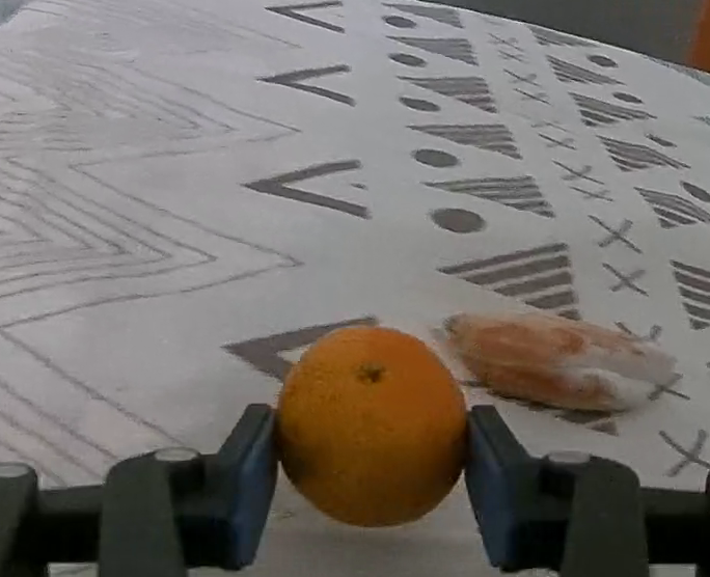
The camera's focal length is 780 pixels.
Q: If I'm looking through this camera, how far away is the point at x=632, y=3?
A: Approximately 161.1 cm.
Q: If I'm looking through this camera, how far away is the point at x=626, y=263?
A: Approximately 27.9 cm.
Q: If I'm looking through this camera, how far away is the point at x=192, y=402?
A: Approximately 19.7 cm.
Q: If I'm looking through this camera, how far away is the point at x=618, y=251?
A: Approximately 28.0 cm.
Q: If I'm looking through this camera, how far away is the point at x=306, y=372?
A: Approximately 15.0 cm.
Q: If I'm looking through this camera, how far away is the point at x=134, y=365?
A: Approximately 20.2 cm.
